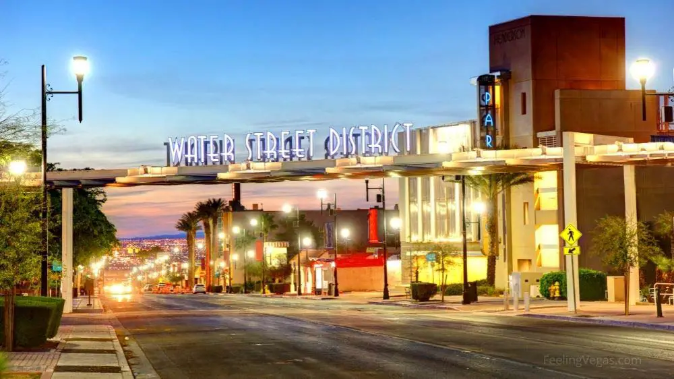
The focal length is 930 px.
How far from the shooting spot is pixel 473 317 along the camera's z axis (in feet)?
127

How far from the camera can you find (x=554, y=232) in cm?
6309

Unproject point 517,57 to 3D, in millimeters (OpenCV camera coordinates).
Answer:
(12690, -9240, 65562)

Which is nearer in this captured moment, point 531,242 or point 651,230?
point 651,230

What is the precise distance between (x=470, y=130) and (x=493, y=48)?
705 centimetres

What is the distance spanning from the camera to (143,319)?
137 ft

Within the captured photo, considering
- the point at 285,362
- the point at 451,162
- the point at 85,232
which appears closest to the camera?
the point at 285,362

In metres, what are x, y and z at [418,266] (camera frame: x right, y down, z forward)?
(6.22, 5.91, 71.62)

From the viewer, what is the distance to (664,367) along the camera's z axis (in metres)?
17.8

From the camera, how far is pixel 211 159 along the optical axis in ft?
172

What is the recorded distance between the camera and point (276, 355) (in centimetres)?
2238

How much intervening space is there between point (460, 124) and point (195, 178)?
97.9 feet

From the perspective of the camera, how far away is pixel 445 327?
103ft

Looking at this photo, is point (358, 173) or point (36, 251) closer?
point (36, 251)

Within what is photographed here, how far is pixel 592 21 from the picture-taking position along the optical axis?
66125mm

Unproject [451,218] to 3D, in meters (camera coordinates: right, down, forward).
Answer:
(9.26, 2.31, 75.38)

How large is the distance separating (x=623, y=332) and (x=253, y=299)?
166 ft

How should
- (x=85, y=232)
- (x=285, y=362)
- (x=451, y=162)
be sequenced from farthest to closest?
(x=85, y=232) → (x=451, y=162) → (x=285, y=362)

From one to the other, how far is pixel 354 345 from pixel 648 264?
32526 millimetres

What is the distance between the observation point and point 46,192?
30.5m

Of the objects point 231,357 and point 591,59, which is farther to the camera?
point 591,59

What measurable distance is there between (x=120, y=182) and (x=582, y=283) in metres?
24.8

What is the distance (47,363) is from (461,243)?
182 ft
